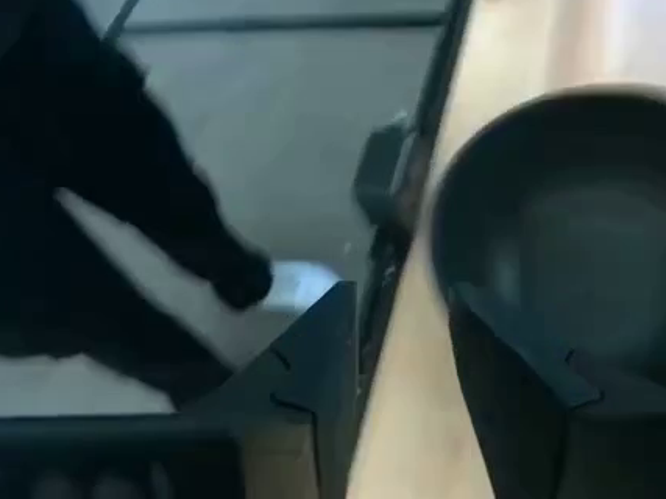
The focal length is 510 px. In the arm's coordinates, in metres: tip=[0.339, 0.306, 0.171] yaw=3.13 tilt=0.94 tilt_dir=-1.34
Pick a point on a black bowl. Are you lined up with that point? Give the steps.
Black bowl: at (621, 217)
Going straight down, the gripper lands at: (497, 424)
Error right in the image ≈ 0.075 m
Error up in the image ≈ 0.090 m
Image right, in the arm's axes = (cos(yaw), sin(yaw)) = (cos(3.13), sin(3.13)) = (-1.000, 0.012)
Image up, in the arm's axes = (-sin(yaw), cos(yaw)) = (-0.012, -1.000)
Move = error right × image right + error up × image up = 0.075 × (-1.000, 0.012) + 0.090 × (-0.012, -1.000) = (-0.076, -0.089) m
Goal = tip + move = (0.339, 0.306) + (-0.076, -0.089) = (0.263, 0.217) m
Distance to move = √((-0.076)² + (-0.089)²) = 0.117 m
Lined up (within 0.02 m)? 0.117 ≥ 0.02, so no
